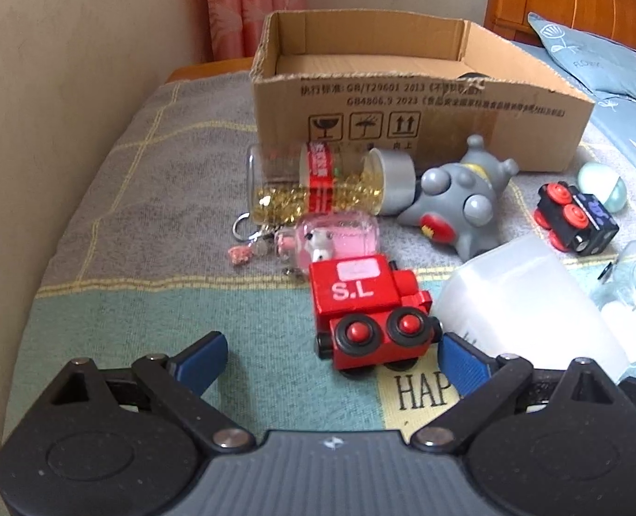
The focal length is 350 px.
Is the camera more than 4 inches away from point (438, 264)? Reply YES or NO.
Answer:
YES
Is the camera more than 20 inches away from point (342, 182)? Reply YES or NO.
Answer:
NO
Is the camera more than 3.5 inches away from point (600, 323)? Reply YES or NO.
Answer:
YES
Is the camera more than 20 inches away from point (558, 126)? Reply YES or NO.
Answer:
NO
Is the camera more than 30 inches away from point (247, 86)? Reply YES or NO.
Answer:
NO
Is the camera more than 30 inches away from point (144, 87)? Reply YES or NO.
Answer:
NO
Looking at this photo, what's the depth of point (282, 133), in inches? A rough figure will do. Answer in a sentence.
Answer:
It's about 8 inches away.
